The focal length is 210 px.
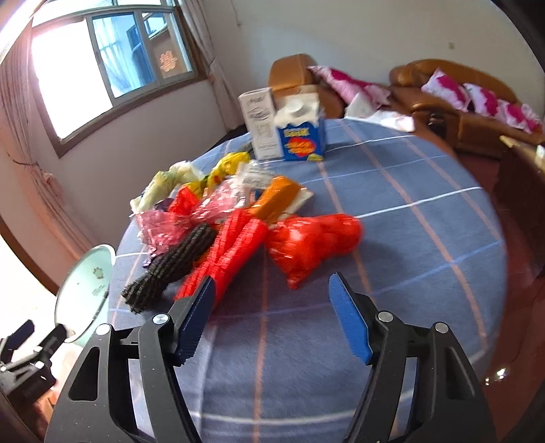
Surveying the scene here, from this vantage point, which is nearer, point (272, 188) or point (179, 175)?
point (272, 188)

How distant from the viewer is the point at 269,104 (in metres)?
0.312

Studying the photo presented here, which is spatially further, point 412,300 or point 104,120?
point 104,120

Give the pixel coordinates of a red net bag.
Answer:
[310, 242]

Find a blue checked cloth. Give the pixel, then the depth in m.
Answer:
(409, 211), 0.204 m

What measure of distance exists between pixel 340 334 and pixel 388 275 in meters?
0.070

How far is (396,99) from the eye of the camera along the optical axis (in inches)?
56.38

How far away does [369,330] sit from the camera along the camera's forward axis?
0.219ft

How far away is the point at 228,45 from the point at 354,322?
285.3 cm

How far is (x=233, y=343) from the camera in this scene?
0.482ft

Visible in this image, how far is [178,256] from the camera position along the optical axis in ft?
0.606

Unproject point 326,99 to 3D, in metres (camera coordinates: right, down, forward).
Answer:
(0.326, -0.715, 1.032)

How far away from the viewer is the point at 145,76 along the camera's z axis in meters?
1.254

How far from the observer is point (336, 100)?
1.088m

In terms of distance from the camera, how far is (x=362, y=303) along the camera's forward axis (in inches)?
3.24

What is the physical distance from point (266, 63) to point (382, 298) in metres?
2.664

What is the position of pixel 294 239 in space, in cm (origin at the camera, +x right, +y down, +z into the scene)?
(1.8, 1.2, 15.1)

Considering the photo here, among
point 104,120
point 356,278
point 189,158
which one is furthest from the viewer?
point 189,158

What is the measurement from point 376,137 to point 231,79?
2.506 metres
